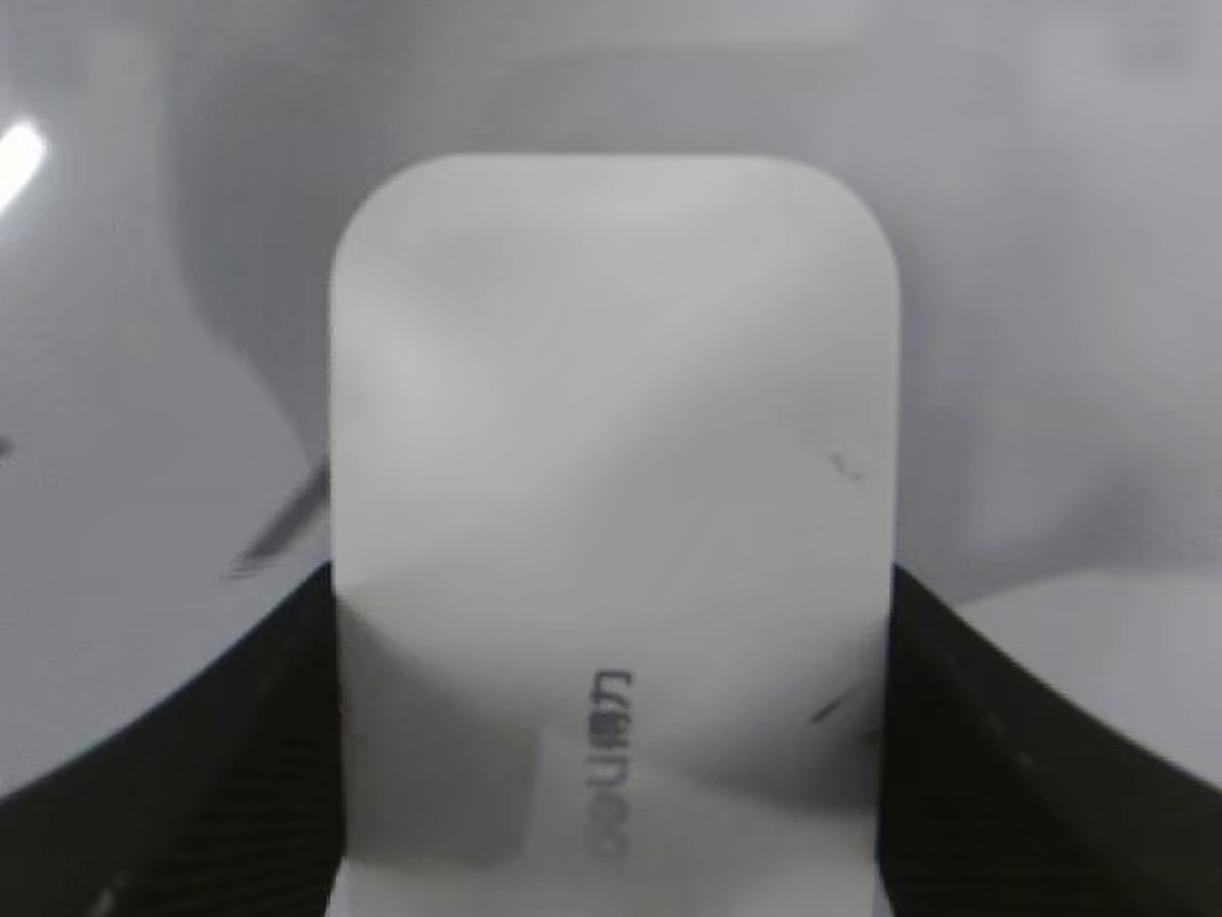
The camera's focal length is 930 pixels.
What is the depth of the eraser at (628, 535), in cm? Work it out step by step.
Physical size ≈ 6.0 cm
Edges: (333, 535), (892, 535)
Apparent size = 892 - 333 = 559 px
Depth = focal length * physical size / apparent size = 930 * 6.0 / 559 = 10.0 cm
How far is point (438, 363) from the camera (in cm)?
10.0
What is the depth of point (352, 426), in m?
0.100
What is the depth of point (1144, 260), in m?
0.128
